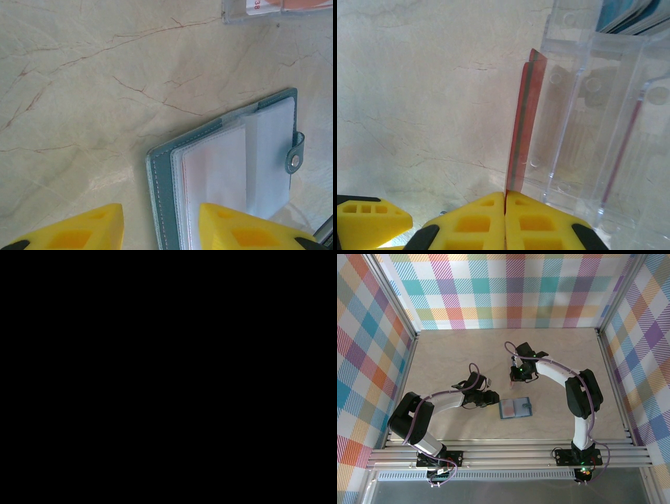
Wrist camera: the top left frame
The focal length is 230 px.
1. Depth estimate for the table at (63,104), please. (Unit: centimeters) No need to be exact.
9 centimeters.
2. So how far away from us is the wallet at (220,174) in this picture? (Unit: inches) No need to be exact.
5 inches.
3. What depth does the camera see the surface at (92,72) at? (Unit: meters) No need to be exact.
0.09 meters.
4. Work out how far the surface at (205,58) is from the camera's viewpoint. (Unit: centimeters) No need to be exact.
13 centimeters.
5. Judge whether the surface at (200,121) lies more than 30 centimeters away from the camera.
Nope.
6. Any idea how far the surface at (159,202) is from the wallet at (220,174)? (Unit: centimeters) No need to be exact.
4 centimeters.
